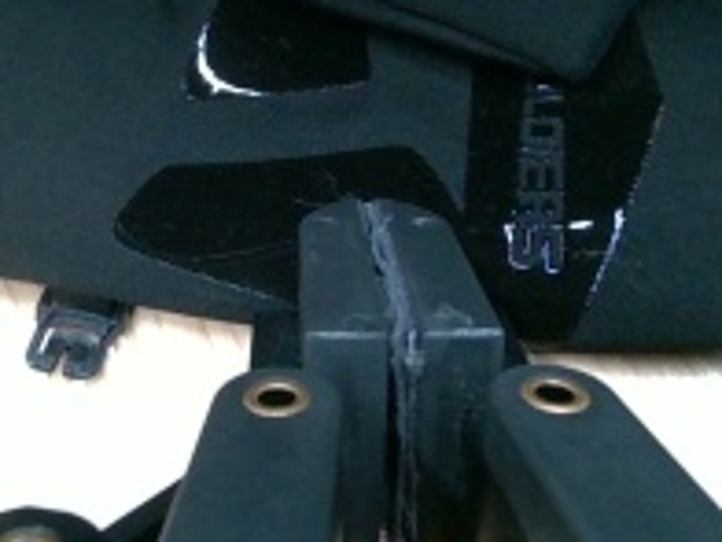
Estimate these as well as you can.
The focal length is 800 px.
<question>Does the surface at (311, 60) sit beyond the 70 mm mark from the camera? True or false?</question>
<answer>true</answer>
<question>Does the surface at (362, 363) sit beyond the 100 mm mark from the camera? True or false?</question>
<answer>false</answer>
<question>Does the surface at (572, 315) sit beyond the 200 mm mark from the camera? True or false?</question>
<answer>false</answer>
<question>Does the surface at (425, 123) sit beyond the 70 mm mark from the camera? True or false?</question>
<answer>true</answer>
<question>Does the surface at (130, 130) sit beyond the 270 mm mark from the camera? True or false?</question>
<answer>false</answer>
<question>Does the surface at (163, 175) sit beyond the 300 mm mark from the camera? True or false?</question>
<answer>false</answer>
